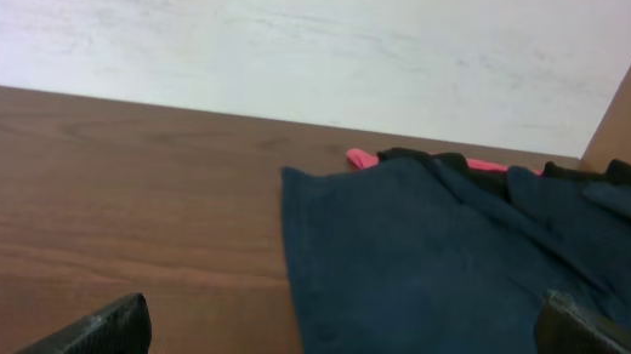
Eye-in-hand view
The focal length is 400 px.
Q1. I'd like the distance from the camera to the spot at pixel (534, 313).
[A] 59.5 cm
[B] 29.6 cm
A1. B

Q2. Which one is more distant from the lens: the spot at pixel (443, 87) or the spot at pixel (37, 209)?
[A] the spot at pixel (37, 209)
[B] the spot at pixel (443, 87)
A2. B

Q3. How far is the spot at pixel (206, 158) from where the picture was taken?
[A] 48.5 cm
[B] 263.7 cm
[C] 149.9 cm
[D] 85.3 cm
A3. A

Q4. distance from camera to the spot at pixel (377, 273)?
[A] 9.4 cm
[B] 4.9 cm
[C] 17.8 cm
[D] 33.8 cm
A4. D

Q5. what depth is the spot at pixel (74, 207) at
[A] 18.9 cm
[B] 37.3 cm
A5. B

Q6. Distance from the spot at pixel (377, 273) to the spot at pixel (443, 87)?
[A] 37.4 cm
[B] 60.3 cm
A6. A

Q7. Give me the range from the camera to the spot at pixel (119, 337).
[A] 8.3 cm
[B] 19.3 cm
[C] 12.7 cm
A7. A

